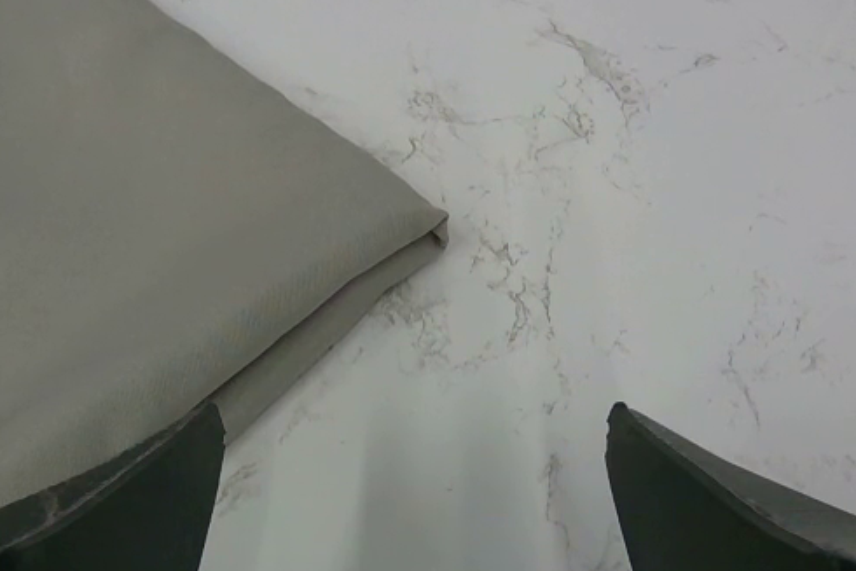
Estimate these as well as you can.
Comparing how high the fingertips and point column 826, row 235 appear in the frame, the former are lower.
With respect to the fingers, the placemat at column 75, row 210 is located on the left.
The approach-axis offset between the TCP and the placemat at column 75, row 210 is 12.8 centimeters.
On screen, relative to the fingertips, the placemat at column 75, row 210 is higher.
